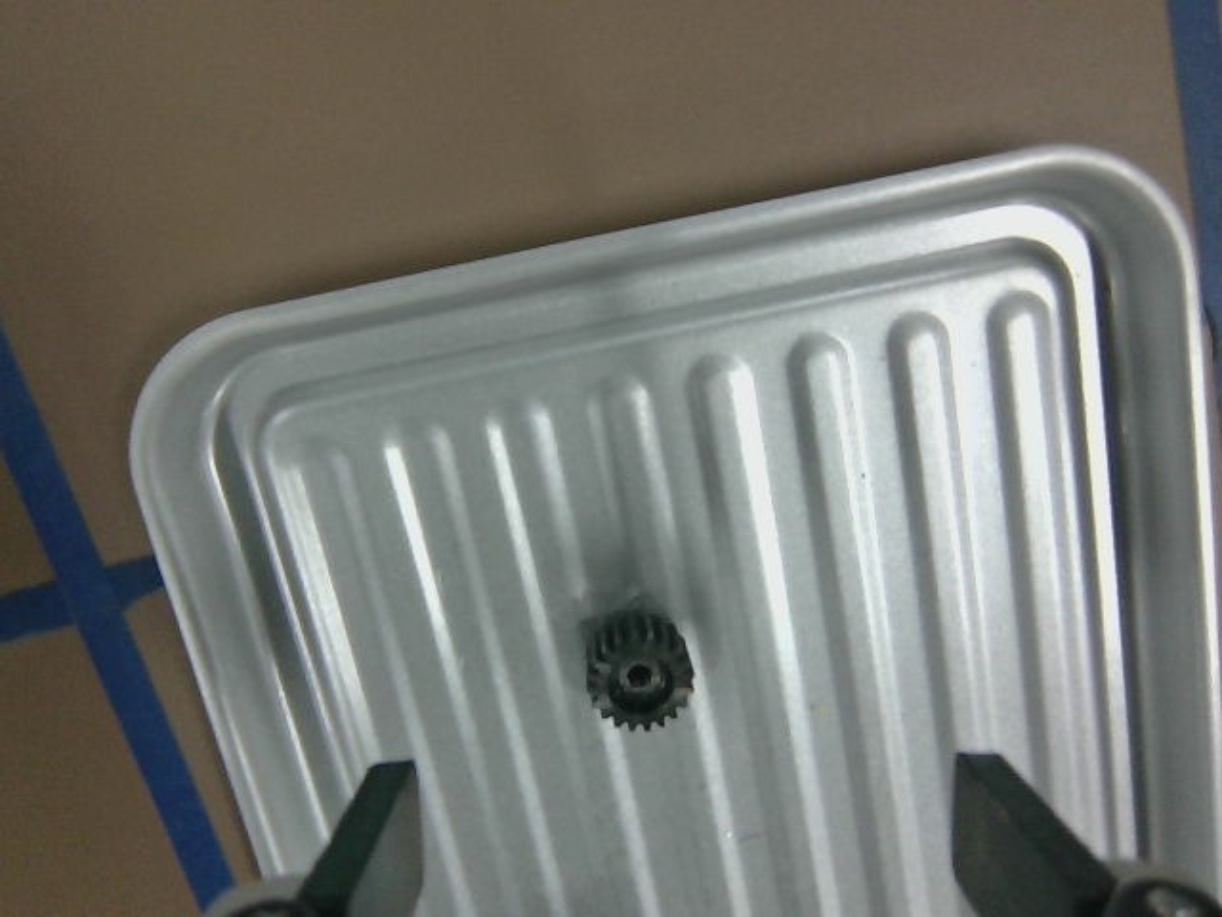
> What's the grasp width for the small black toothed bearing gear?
21 millimeters
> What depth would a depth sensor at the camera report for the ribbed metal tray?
178 millimeters
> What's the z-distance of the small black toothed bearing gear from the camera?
177 millimeters
